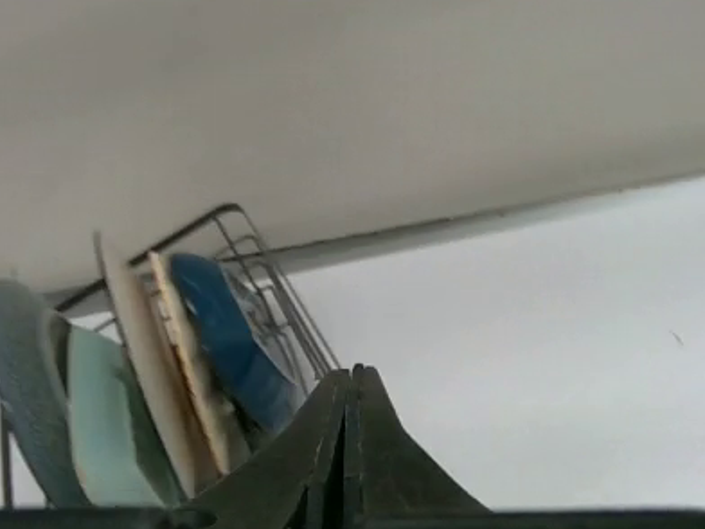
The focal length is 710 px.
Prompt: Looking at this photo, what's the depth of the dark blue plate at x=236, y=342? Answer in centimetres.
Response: 46.2

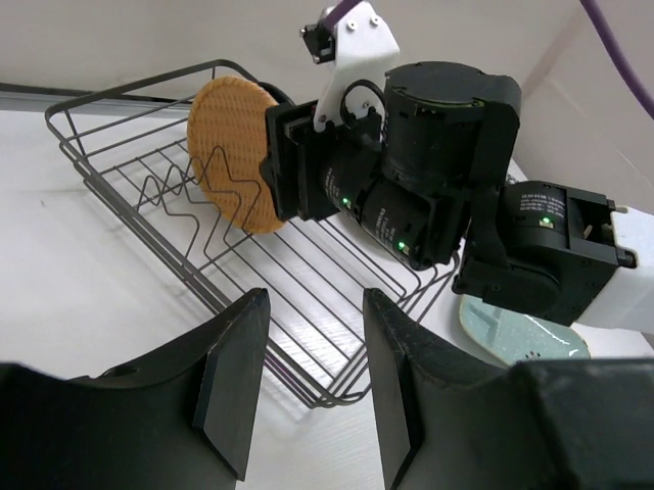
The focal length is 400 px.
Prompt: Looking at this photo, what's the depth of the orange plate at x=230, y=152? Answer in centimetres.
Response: 47.0

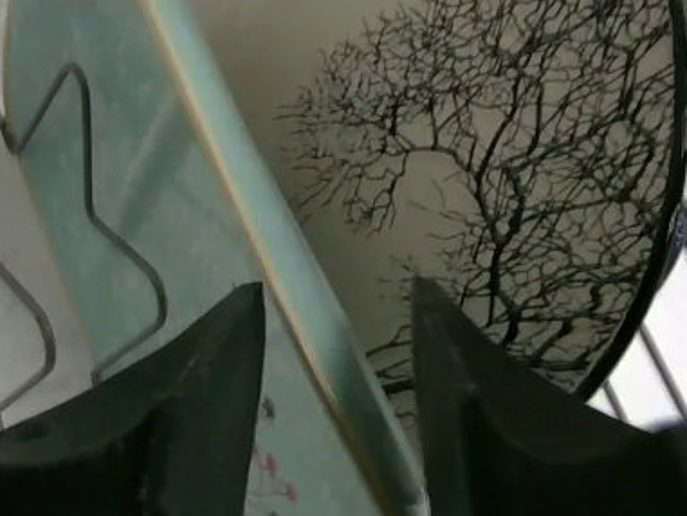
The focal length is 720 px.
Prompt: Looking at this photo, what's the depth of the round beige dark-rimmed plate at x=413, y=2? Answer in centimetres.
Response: 17.3

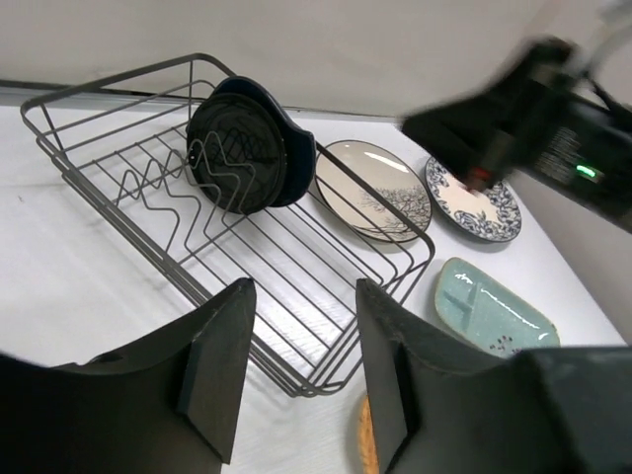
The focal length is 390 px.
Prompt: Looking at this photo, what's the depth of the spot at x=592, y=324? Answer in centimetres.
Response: 68.2

